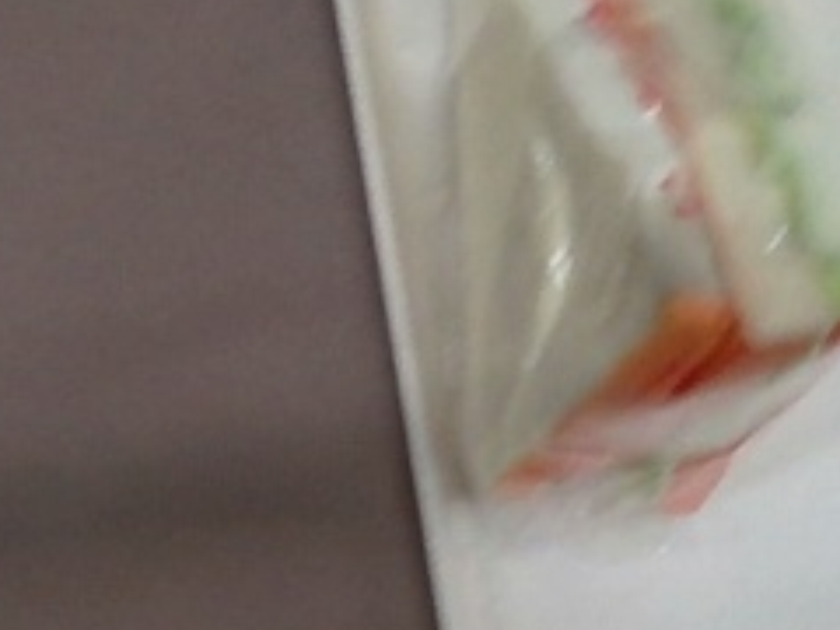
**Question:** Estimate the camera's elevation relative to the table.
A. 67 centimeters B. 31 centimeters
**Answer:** B. 31 centimeters

